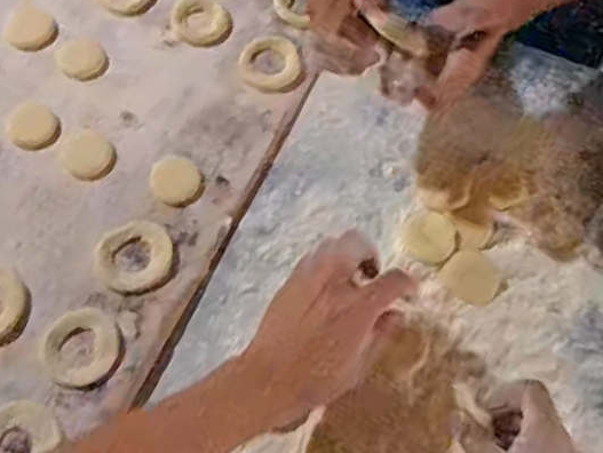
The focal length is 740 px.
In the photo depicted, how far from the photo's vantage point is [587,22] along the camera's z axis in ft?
2.68

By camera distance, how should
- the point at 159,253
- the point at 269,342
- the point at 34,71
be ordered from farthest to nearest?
the point at 34,71
the point at 159,253
the point at 269,342

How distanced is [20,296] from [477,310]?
387 millimetres

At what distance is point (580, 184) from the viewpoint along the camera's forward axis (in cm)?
70.9

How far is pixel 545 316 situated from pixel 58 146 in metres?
0.45

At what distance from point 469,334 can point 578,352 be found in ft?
0.29

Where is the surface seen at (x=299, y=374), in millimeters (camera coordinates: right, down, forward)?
(-3, 100, 522)

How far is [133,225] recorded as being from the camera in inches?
25.48

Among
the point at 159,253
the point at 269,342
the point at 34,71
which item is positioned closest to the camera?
the point at 269,342

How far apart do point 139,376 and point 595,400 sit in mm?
364

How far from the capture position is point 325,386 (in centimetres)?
52.6

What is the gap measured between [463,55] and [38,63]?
16.39 inches

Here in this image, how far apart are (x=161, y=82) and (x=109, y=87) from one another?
0.174 feet

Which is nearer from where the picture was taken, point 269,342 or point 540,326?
point 269,342

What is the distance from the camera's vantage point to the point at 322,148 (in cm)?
70.2

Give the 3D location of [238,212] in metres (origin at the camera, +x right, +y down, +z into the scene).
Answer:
(-0.058, -0.014, 0.668)

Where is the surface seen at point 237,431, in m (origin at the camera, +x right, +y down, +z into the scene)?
(-0.045, 0.136, 0.511)

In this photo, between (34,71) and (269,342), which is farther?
(34,71)

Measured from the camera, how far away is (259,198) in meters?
0.68

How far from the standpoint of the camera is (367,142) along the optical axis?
0.71 metres

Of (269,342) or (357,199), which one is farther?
(357,199)

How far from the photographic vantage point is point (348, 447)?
596 mm

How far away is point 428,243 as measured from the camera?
0.66m
